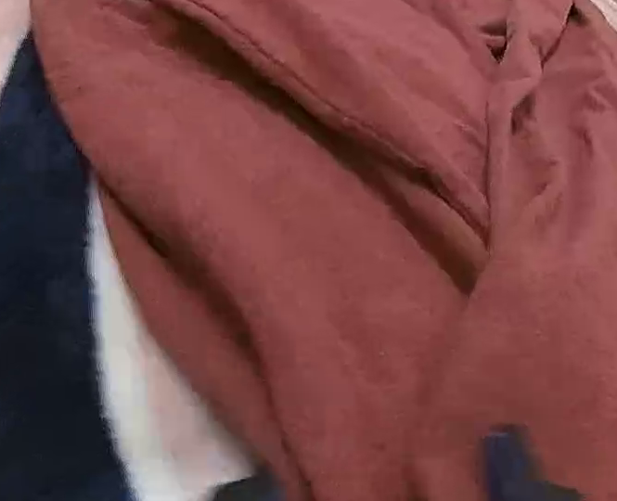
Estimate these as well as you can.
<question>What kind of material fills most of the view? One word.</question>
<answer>Fabric</answer>
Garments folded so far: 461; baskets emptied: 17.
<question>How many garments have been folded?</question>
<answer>461 garments have been folded so far.</answer>
<question>What's the depth to the red dress at (401,185)? In cm, please.</question>
<answer>Close to 15.9 cm.</answer>
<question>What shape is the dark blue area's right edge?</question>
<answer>A long, gentle curve</answer>
<question>Checking: how far is the point at (303,167) from my camera right now? In cm, please.</question>
<answer>Roughly 15.7 cm from the viewpoint.</answer>
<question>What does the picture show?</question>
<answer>A close view of a crumpled, dusty red piece of cloth lying over a pale and dark blue surface, with dark gripper tips at the bottom edge.</answer>
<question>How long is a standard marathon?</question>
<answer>About 42.2 kilometres</answer>
